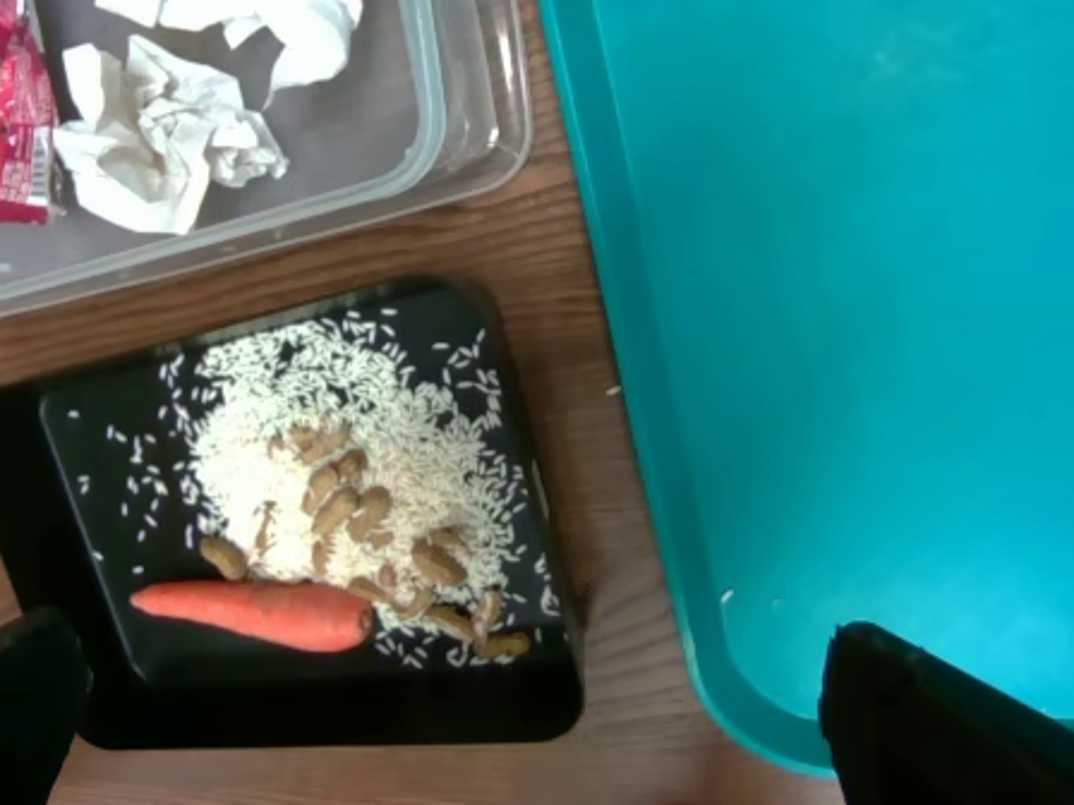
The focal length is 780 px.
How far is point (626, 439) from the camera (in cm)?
30.2
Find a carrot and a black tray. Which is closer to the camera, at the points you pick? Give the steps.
Carrot: pixel (312, 616), depth: about 34.5 cm
Black tray: pixel (200, 686), depth: about 40.3 cm
Comparison: 34.5 < 40.3
Answer: carrot
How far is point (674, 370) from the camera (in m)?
0.288
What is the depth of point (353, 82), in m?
0.302
